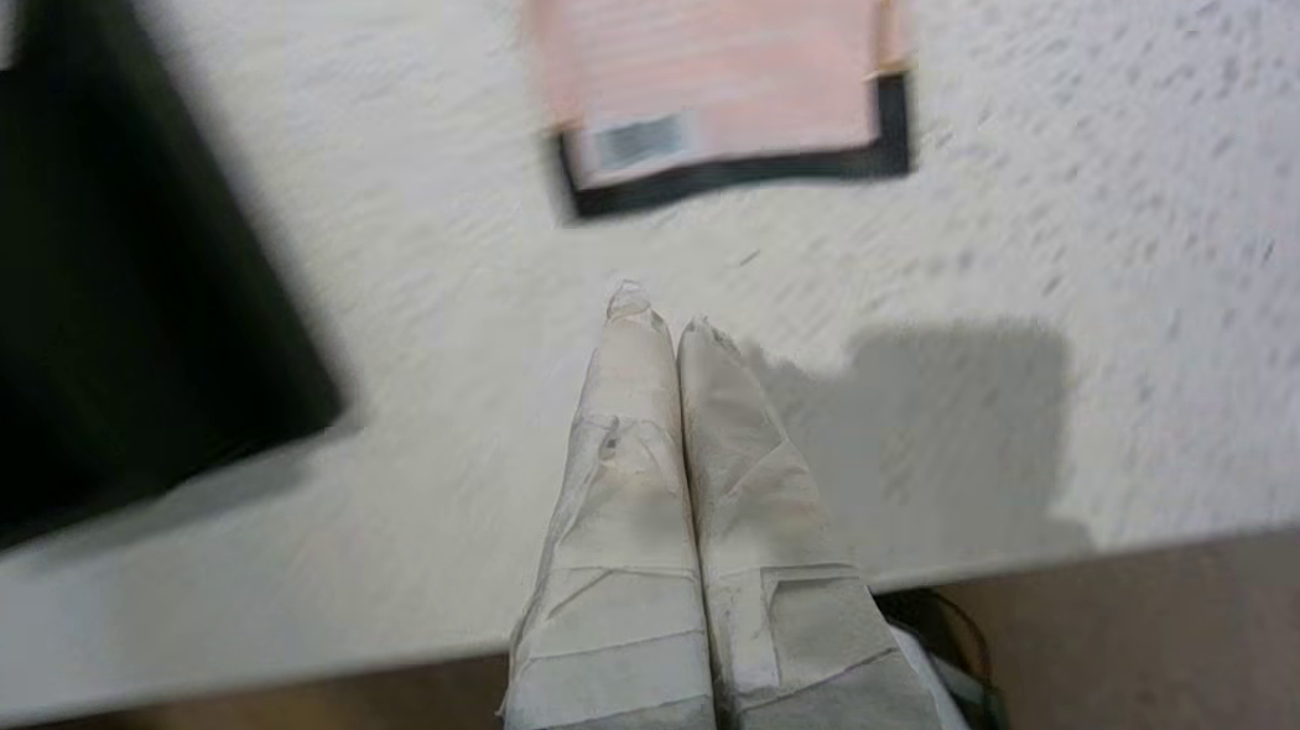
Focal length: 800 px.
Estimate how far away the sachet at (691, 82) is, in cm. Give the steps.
Real size ≈ 8.3 cm
Edges: (538, 87), (910, 77)
Size in the image = √((910 - 538)² + (87 - 77)²) = 372 px
Depth = focal length × real size / size in the image = 800 × 8.3 / 372 = 17.8 cm
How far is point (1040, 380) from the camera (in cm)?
17.8
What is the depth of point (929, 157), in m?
0.169
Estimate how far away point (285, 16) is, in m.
0.201
